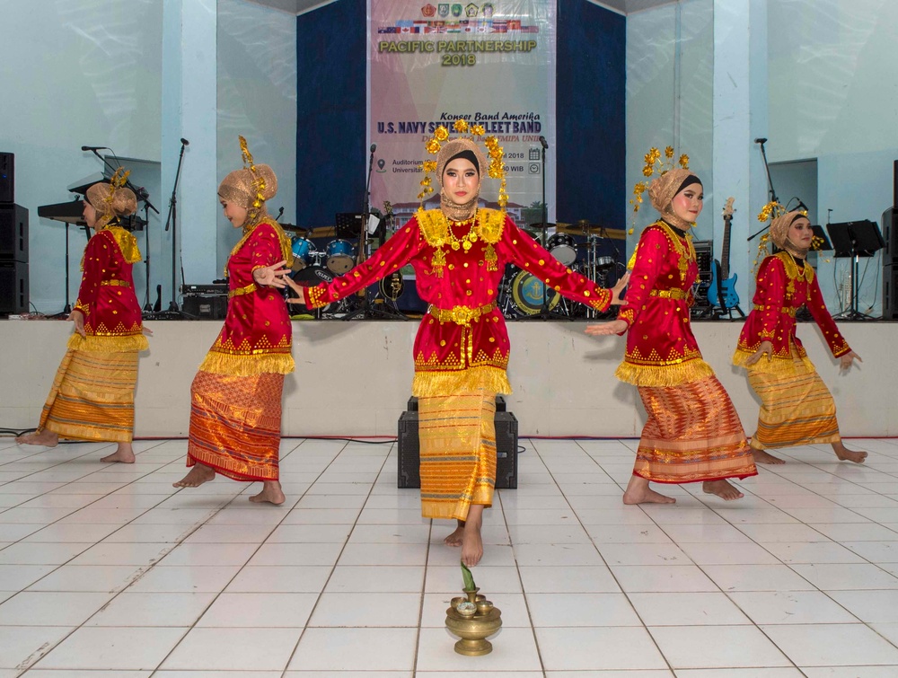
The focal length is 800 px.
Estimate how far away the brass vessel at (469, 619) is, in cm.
202.9
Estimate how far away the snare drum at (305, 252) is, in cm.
872.3
